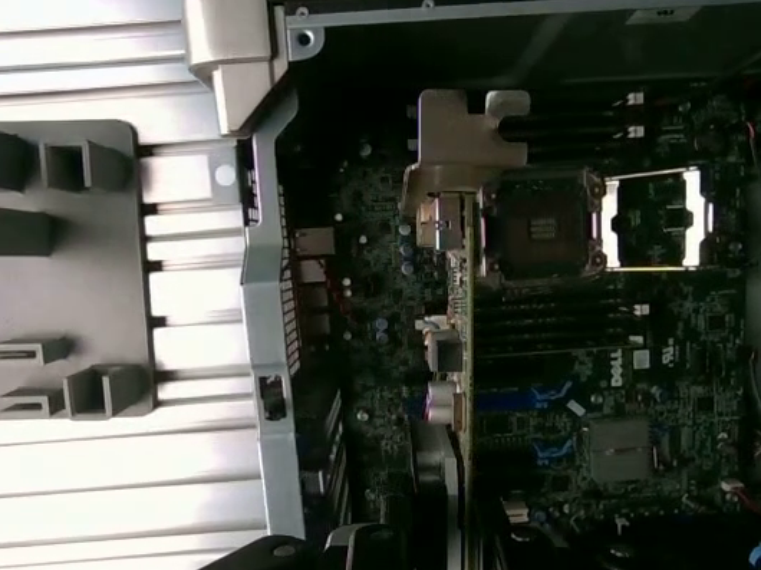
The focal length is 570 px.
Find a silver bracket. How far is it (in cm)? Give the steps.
Location: (233, 33)
Endpoints: (186, 62), (285, 55)
Apparent size = sqrt((285 - 186)**2 + (62 - 55)**2) = 99 px
True size ~ 4.1 cm
Depth = focal length * true size / apparent size = 570 * 4.1 / 99 = 23.6 cm
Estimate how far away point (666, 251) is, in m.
0.386
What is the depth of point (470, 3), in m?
0.222
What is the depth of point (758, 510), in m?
0.398
